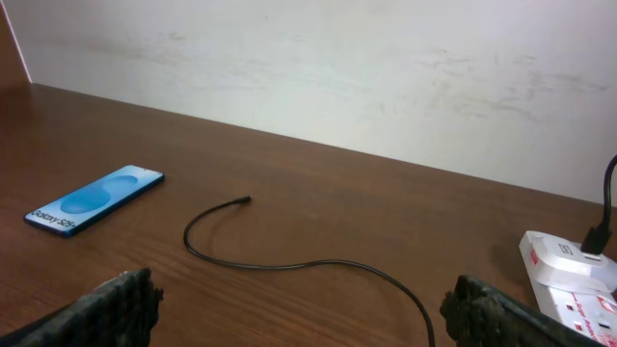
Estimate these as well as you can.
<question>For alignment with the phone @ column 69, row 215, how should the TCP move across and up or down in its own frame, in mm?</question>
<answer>To center the phone @ column 69, row 215 on the tool axis, the gripper moves 294 mm left and 137 mm down.</answer>
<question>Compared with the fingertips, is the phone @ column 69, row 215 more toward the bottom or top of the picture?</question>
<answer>The phone @ column 69, row 215 is closer to the top edge than the fingertips.</answer>
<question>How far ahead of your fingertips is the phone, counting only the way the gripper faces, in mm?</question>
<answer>The approach-axis offset between the TCP and the phone is 253 mm.</answer>
